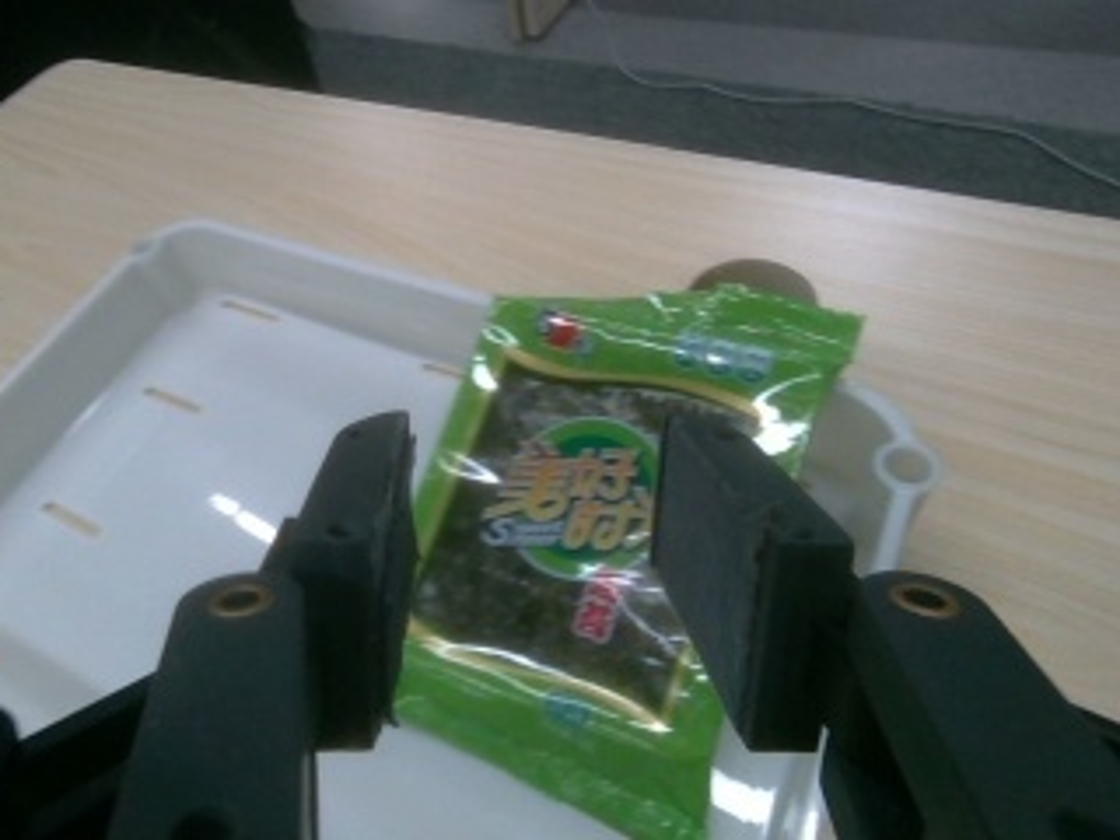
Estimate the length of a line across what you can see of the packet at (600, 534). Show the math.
Real size ~ 15.4 cm
Edge pixels: (525, 780), (675, 294)
Size in the image = sqrt((675 - 525)**2 + (780 - 294)**2) = 509 px
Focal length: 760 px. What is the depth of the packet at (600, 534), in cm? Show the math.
Depth = focal length * real size / size in the image = 760 * 15.4 / 509 = 23.0 cm
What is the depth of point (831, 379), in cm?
22.3
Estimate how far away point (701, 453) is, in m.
0.087
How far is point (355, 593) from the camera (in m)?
0.070
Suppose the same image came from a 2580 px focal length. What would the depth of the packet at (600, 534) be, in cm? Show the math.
Depth = focal length * real size / size in the image = 2580 * 15.4 / 509 = 78.1 cm
